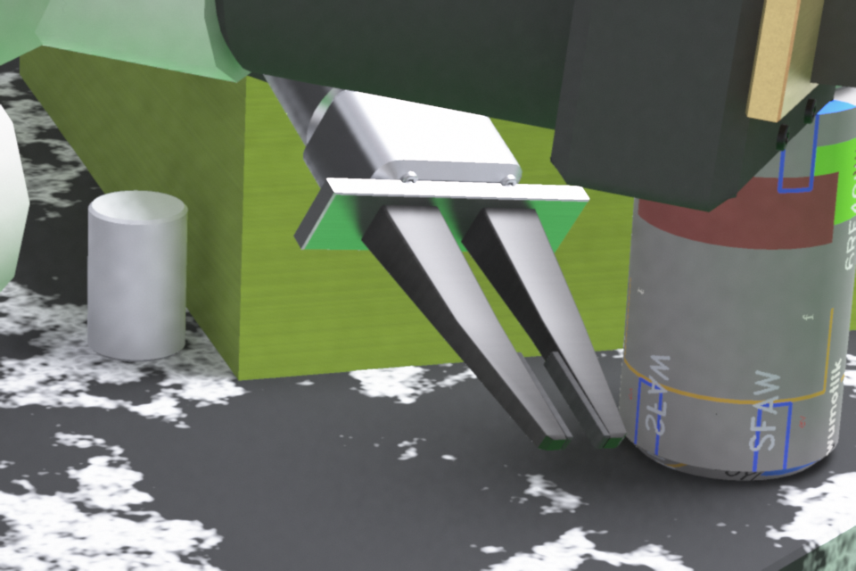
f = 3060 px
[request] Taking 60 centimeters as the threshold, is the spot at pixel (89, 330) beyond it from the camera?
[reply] yes
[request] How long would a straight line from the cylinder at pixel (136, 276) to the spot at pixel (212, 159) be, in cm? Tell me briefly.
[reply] Roughly 5.3 centimeters.
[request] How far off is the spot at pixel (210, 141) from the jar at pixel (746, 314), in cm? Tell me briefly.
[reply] Around 22.4 centimeters, point to point.
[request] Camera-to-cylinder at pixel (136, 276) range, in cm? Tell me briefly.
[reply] Maybe 111.9 centimeters.
